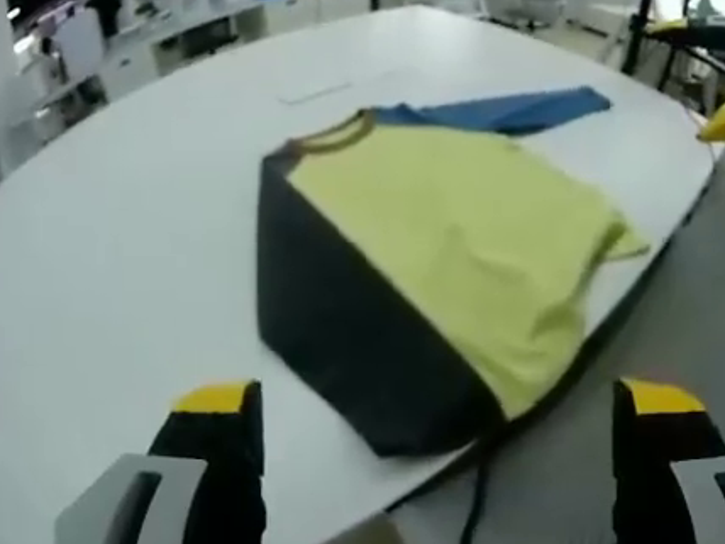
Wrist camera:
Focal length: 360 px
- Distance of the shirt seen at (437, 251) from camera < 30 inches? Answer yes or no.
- Yes.
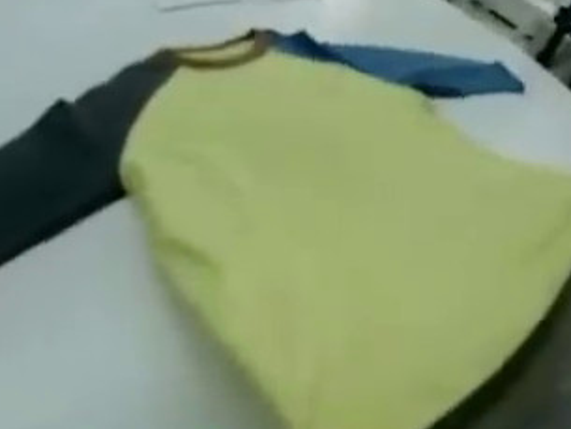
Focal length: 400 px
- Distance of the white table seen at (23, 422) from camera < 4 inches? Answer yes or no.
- No.
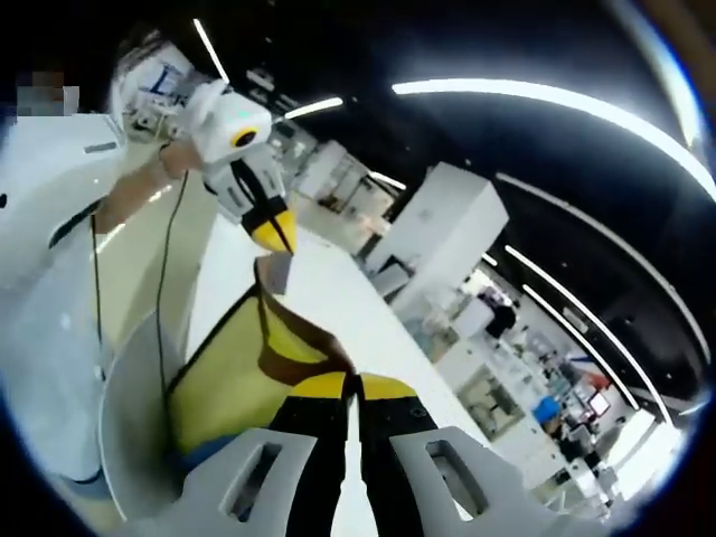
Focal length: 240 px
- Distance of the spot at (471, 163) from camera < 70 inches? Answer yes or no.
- No.
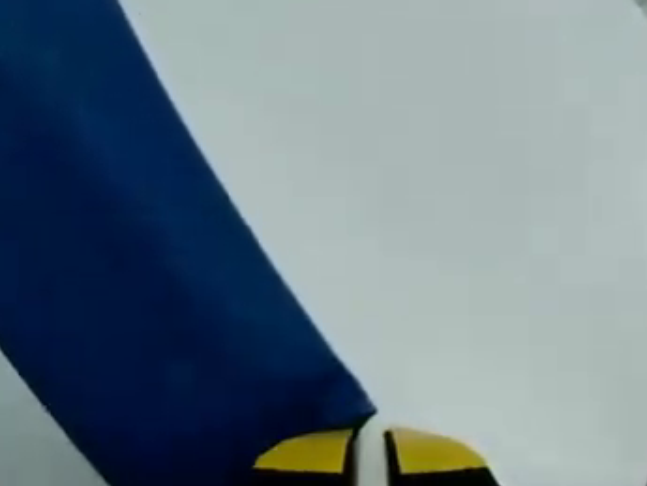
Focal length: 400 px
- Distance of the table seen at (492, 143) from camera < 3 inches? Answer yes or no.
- No.
